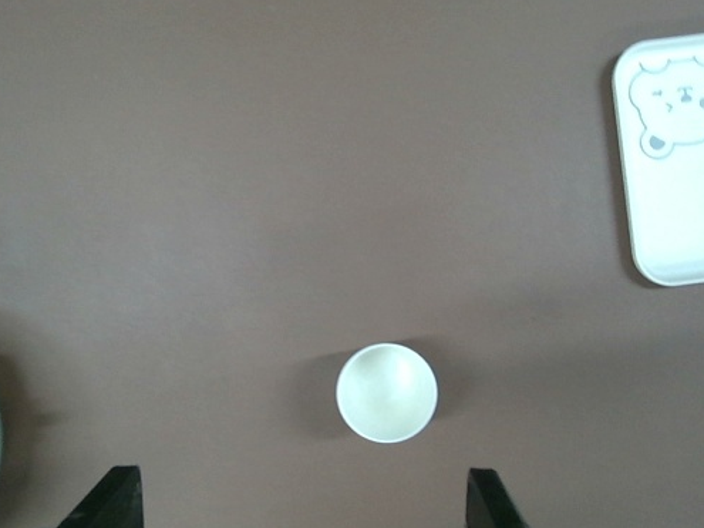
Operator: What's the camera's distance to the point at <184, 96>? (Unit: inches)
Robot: 20.2 inches
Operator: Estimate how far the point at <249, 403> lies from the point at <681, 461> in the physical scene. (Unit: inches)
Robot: 16.0 inches
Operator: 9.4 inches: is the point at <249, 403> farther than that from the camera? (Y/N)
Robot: Y
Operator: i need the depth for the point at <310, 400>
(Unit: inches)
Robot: 19.9 inches
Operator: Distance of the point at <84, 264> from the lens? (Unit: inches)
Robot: 19.9 inches
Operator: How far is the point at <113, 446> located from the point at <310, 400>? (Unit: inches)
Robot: 7.5 inches
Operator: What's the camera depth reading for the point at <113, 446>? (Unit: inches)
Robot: 19.7 inches
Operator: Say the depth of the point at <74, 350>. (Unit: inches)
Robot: 19.8 inches
